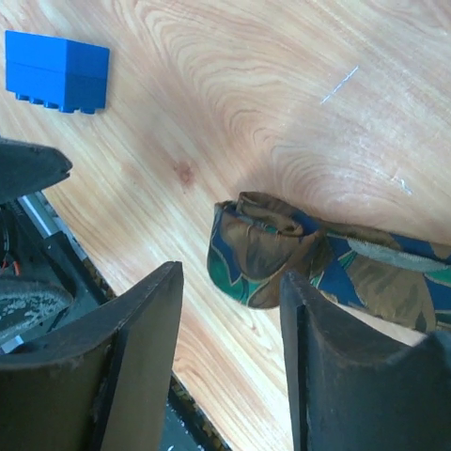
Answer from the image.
Question: How about the blue block @ 68,93, does it exceed 10 mm across?
Answer: yes

Question: distance camera the fabric
A rough figure will do. Reply in plain English.
Answer: The camera sees the fabric at a depth of 169 mm.

Question: What is the real-world size of the blue block @ 68,93 at its longest? A rough figure will do. Reply in plain English.
Answer: At its longest, the blue block @ 68,93 measures roughly 69 mm.

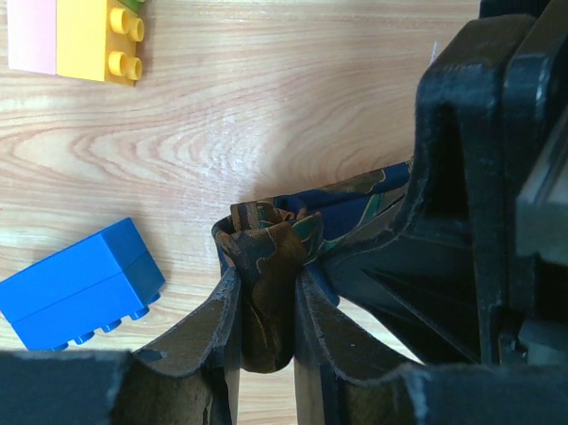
Question: distance camera the fabric
A rough figure will do. Reply in plain English.
Answer: The camera sees the fabric at a depth of 126 mm.

